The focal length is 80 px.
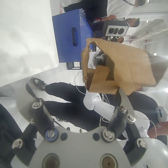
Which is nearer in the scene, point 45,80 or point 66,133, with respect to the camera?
point 66,133

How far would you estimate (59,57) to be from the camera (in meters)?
0.728

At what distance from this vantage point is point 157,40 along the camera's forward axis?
15.272ft

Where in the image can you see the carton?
(125, 67)

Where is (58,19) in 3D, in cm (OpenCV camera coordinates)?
(-22.1, -55.4, 61.6)

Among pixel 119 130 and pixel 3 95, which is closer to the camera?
pixel 119 130

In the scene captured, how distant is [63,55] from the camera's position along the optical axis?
0.714 metres

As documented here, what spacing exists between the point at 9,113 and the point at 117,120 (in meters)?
0.787

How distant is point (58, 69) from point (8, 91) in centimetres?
104.7

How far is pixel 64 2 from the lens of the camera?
1.650 meters

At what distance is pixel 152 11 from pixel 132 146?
21.311 feet

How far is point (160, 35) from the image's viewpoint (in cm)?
447.2

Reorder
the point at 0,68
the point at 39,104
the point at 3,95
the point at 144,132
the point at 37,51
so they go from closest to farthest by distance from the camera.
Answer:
the point at 39,104 < the point at 0,68 < the point at 144,132 < the point at 37,51 < the point at 3,95

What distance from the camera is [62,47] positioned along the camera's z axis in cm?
68.2

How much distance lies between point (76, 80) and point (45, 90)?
1748 millimetres

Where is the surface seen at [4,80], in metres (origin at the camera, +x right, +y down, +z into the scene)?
(-0.305, -0.012, 0.265)

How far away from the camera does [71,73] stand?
7.803 ft

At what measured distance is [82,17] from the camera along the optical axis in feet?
2.011
